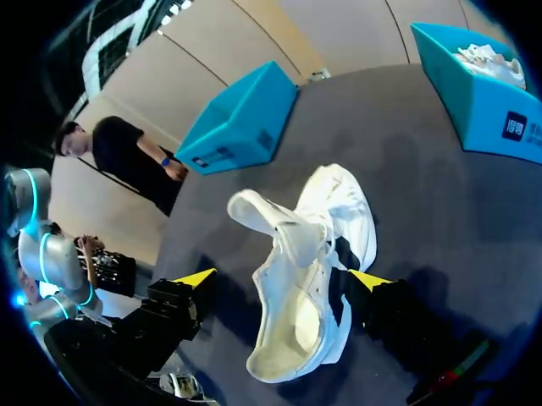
1. If you measured from the camera, would the spot at pixel 226,135 or the spot at pixel 140,273 be closer?
spot at pixel 226,135
2. How far does the spot at pixel 222,142 sit from the spot at pixel 407,113, in mm?
407
3. Okay, the spot at pixel 407,113 versus the spot at pixel 343,97: which one's closer to the camera?
spot at pixel 407,113
4. what is distance of the spot at pixel 222,142 to the camera
Give it in mm.
381
